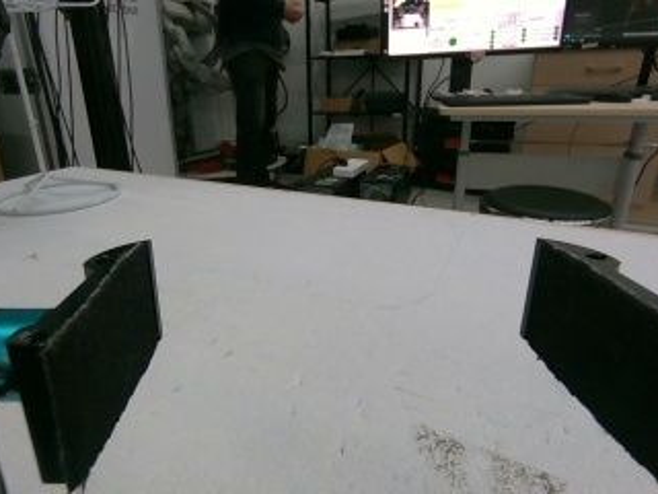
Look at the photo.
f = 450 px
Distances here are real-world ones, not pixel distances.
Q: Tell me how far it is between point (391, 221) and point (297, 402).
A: Approx. 0.249 meters
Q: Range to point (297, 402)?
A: Approx. 0.190 meters
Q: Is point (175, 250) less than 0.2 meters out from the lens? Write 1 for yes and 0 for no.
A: 0
